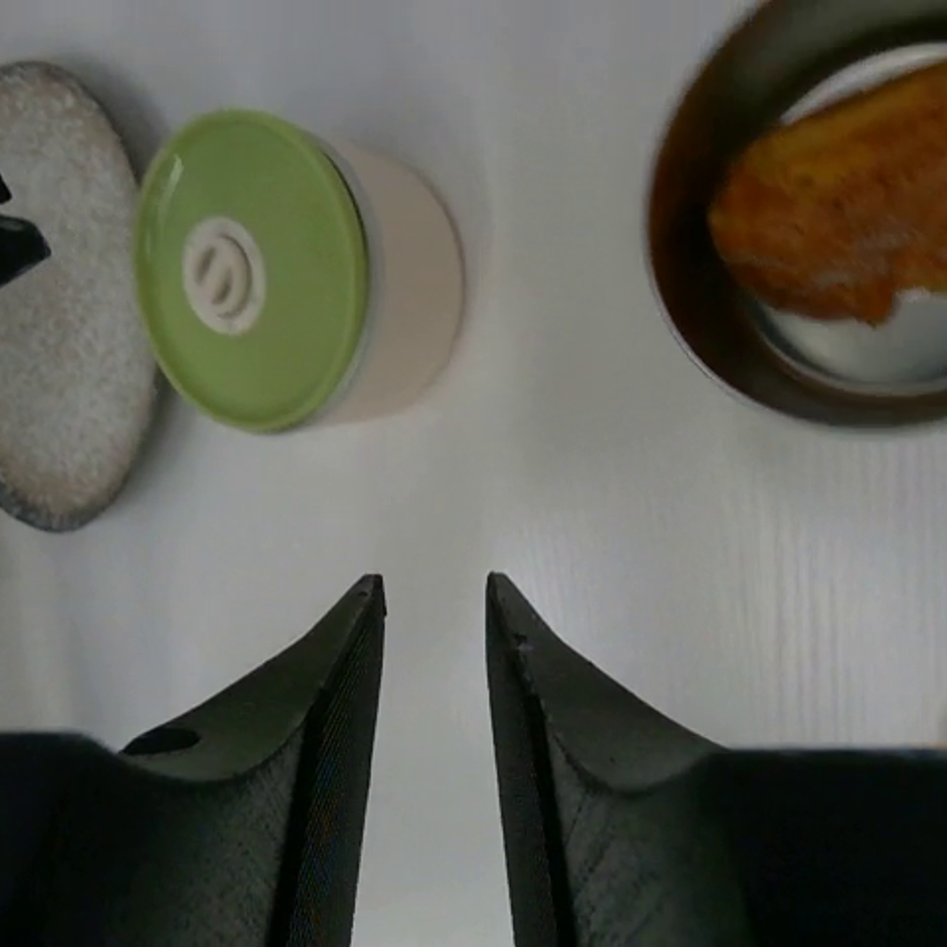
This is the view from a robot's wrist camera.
Question: Dragging both straight at the camera, does the green lid at pixel (x=249, y=251) reach it after the food at pixel (x=930, y=182)?
Answer: yes

Question: Quick one: tapping the food at pixel (x=930, y=182) to move it nearer the green lid at pixel (x=249, y=251). right or left side, as seen in the image?
Answer: right

Question: If this photo were flipped top to bottom, would the green lid at pixel (x=249, y=251) appear to the left or right of the food at pixel (x=930, y=182)?
Answer: left

